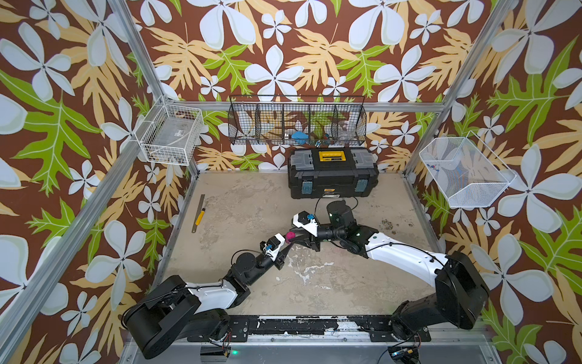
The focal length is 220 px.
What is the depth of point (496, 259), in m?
0.720
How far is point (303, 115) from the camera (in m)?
0.970
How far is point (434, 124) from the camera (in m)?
1.008
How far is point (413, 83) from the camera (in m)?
0.895
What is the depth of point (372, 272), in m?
0.888
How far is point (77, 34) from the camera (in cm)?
57.4
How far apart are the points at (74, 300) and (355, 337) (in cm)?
81.3
